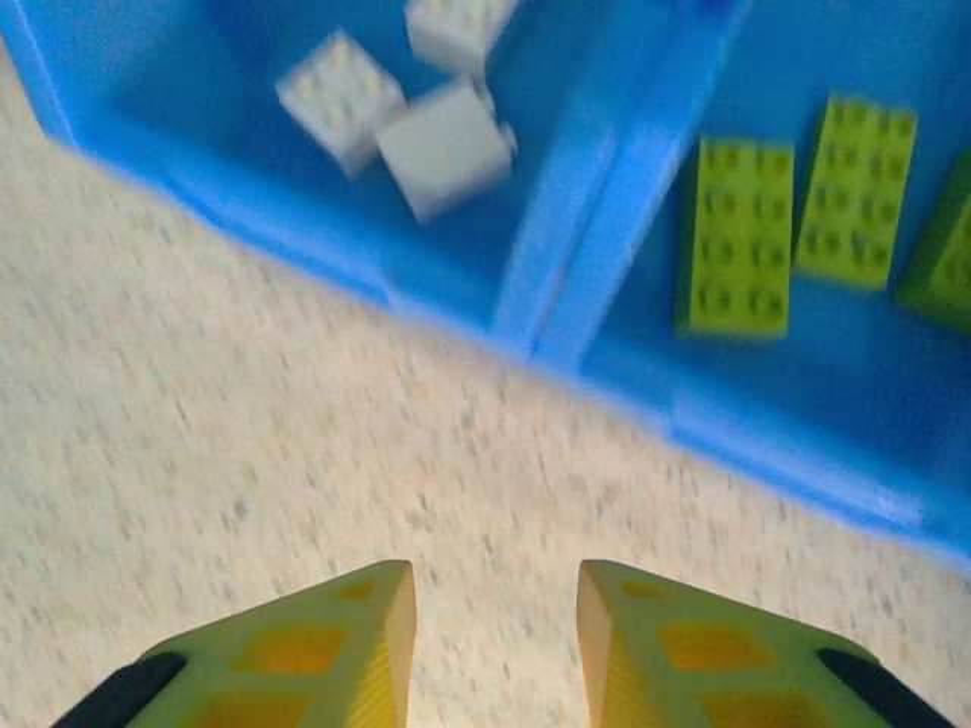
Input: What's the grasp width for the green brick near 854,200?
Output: About 3.1 cm.
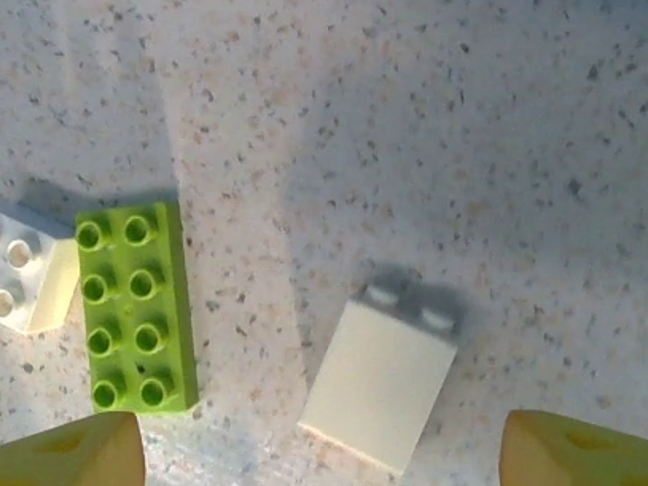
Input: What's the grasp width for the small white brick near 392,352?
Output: About 3.1 cm.
